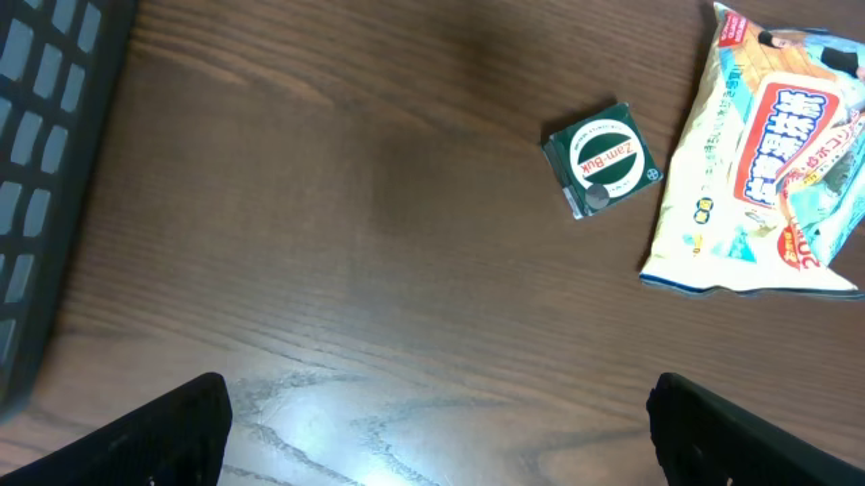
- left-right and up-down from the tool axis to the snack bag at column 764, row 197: 21.7 centimeters right, 2.7 centimeters down
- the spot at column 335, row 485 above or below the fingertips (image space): below
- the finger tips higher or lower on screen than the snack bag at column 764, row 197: lower
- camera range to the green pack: 30.2 centimeters
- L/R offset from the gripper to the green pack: 11.2 centimeters right
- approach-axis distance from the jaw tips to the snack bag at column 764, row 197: 20.2 centimeters
